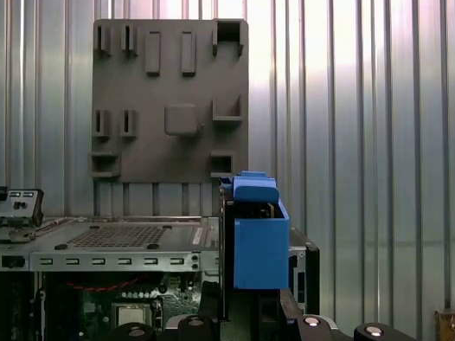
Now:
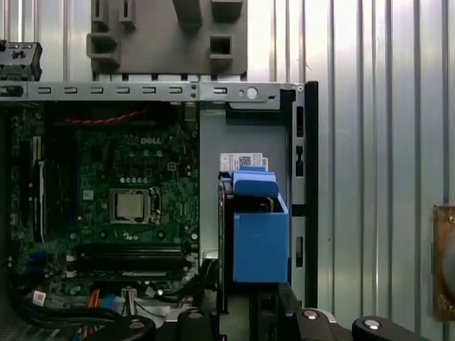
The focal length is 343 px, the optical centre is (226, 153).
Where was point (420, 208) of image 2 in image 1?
[421, 313]
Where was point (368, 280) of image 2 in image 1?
out of view
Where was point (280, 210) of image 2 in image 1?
on the gripper
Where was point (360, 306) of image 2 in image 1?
out of view
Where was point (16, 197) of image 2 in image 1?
[16, 311]
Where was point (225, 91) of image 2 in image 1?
hidden
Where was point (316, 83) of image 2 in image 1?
[317, 251]
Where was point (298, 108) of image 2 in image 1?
[300, 274]
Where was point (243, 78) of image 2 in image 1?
hidden
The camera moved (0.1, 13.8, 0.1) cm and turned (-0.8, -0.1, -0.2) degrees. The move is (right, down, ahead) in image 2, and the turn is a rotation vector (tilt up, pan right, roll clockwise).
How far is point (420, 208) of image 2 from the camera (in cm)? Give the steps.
In image 1: (421, 313)
Lens distortion: small
Corrected for the turn = (421, 313) rotated by (0.8, 0.1, 0.2) degrees = (420, 308)
Disparity in y = 308 - 208 = 100 px
Pixels from centre = 308 - 153 = 155 px
Depth = (focal length * move down - pixels from centre * move ahead) / disparity = (343 * 13.8 - 155 * 0.1) / 100 = (4733.4 - 15.5) / 100 = 4717.9 / 100 = 47.2 cm
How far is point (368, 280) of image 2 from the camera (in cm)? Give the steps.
In image 1: out of view, so can't triangulate
Depth ≈ 46.4 cm
